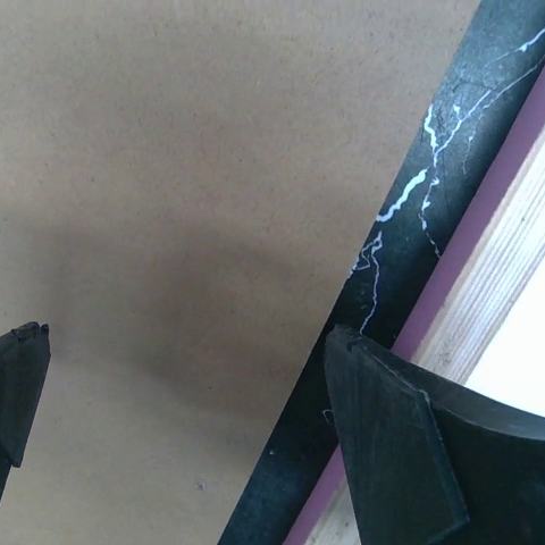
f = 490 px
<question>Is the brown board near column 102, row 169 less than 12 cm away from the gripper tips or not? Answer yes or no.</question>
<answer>yes</answer>
